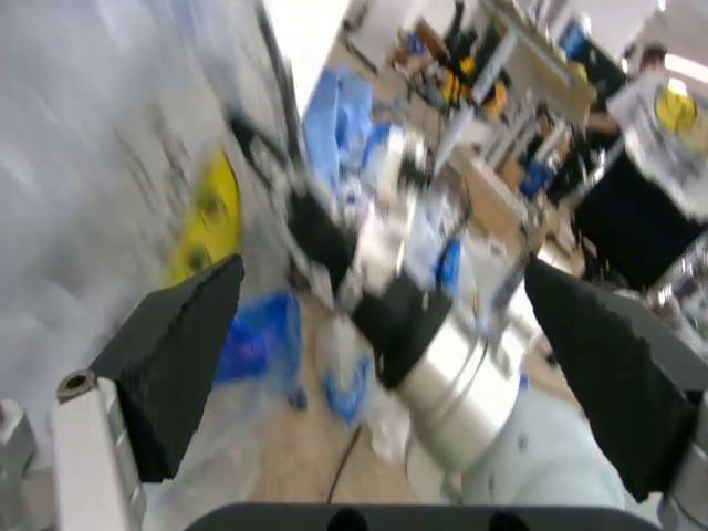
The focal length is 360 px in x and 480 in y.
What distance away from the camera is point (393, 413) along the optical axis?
0.799 m

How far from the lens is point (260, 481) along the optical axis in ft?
2.013

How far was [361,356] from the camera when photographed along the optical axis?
820 millimetres

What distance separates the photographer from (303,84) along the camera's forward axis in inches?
25.38

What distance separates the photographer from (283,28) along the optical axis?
0.533 metres
